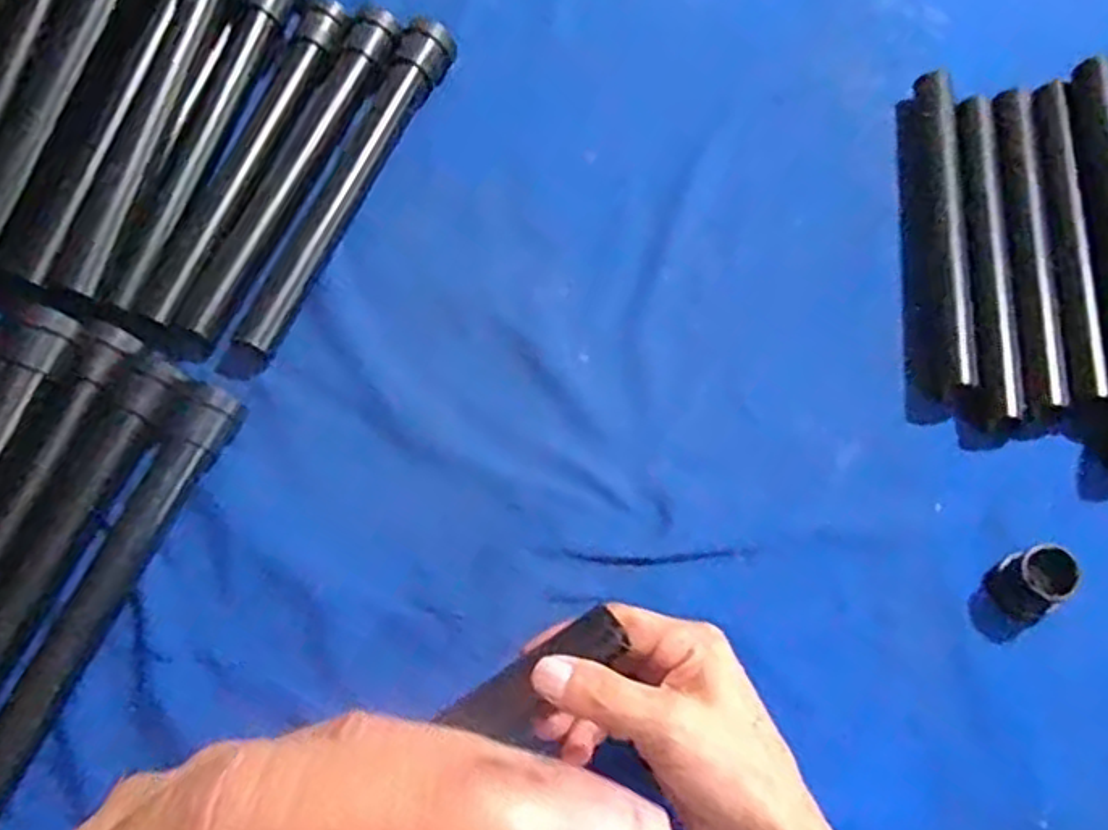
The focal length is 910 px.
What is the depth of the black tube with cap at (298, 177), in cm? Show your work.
Endpoints: (388, 14), (191, 333)
Physical size ≈ 23.3 cm
Size in pixels = sqrt((388 - 191)^2 + (333 - 14)^2) = 375 px
Distance = focal length * physical size / size in pixels = 910 * 23.3 / 375 = 56.5 cm
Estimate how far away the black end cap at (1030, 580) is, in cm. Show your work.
Endpoints: (995, 611), (1071, 554)
Physical size ≈ 4.9 cm
Size in pixels = sqrt((1071 - 995)^2 + (611 - 554)^2) = 95 px
Distance = focal length * physical size / size in pixels = 910 * 4.9 / 95 = 46.9 cm
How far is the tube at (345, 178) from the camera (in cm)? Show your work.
Endpoints: (439, 25), (245, 374)
Physical size ≈ 24.6 cm
Size in pixels = sqrt((439 - 245)^2 + (374 - 25)^2) = 399 px
Distance = focal length * physical size / size in pixels = 910 * 24.6 / 399 = 56.1 cm
